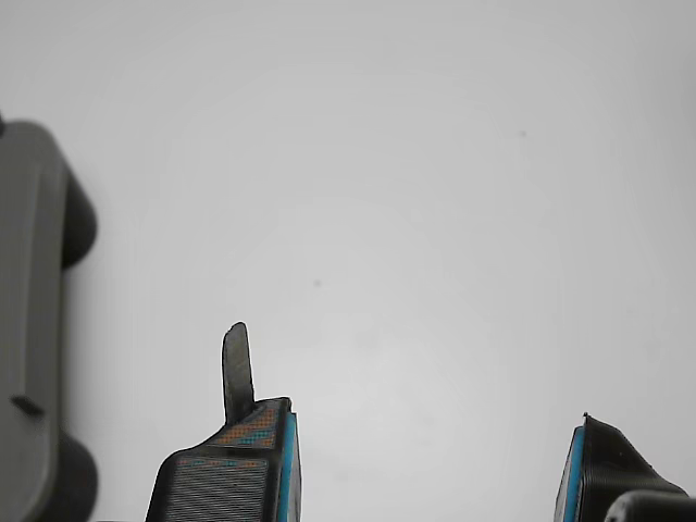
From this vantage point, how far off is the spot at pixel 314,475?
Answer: 0.279 m
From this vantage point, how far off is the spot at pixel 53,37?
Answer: 0.385 m
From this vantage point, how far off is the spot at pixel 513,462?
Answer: 0.279 m
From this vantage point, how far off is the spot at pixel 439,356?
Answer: 0.299 m
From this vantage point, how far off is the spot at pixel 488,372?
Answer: 0.295 m
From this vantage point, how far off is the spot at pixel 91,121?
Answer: 0.355 m
